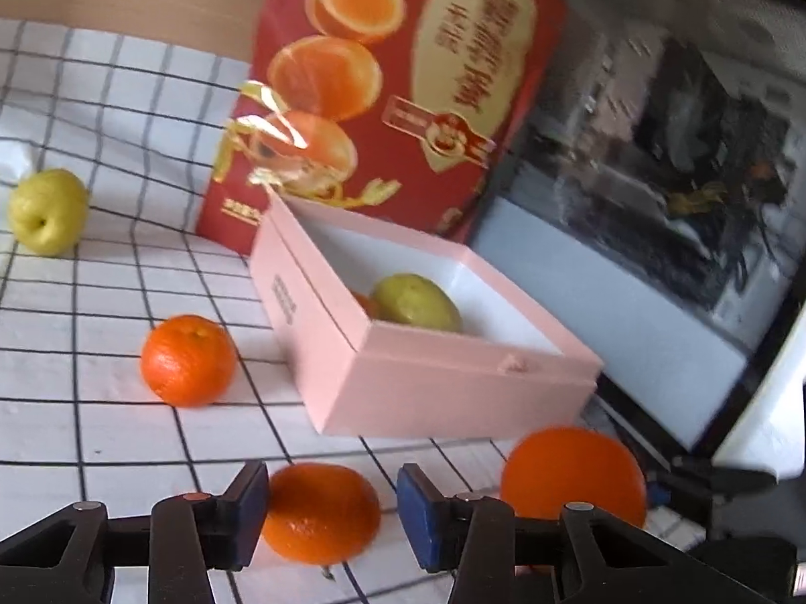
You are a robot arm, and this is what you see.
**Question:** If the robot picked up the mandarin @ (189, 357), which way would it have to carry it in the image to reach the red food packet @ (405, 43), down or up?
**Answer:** up

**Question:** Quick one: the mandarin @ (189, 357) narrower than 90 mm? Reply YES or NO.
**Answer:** YES

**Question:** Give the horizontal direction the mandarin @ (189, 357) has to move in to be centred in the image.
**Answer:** right

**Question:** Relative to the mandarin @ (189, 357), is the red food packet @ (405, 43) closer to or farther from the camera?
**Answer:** farther

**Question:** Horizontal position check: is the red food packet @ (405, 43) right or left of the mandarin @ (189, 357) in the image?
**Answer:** right

